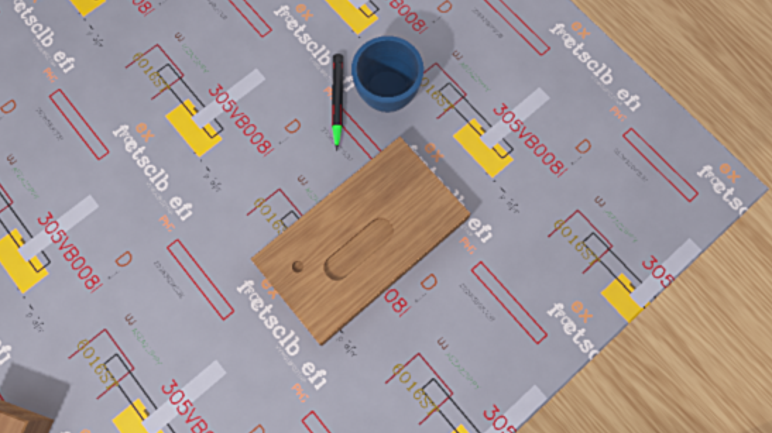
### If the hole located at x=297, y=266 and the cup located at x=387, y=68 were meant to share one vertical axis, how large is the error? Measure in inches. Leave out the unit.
6.8

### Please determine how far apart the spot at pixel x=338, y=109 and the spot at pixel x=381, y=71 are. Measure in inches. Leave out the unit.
2.1

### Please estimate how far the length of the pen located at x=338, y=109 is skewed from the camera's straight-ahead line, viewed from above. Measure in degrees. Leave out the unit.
1

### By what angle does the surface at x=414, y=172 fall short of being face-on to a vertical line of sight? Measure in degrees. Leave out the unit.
0

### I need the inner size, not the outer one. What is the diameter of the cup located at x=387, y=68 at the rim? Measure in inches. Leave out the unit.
2.0

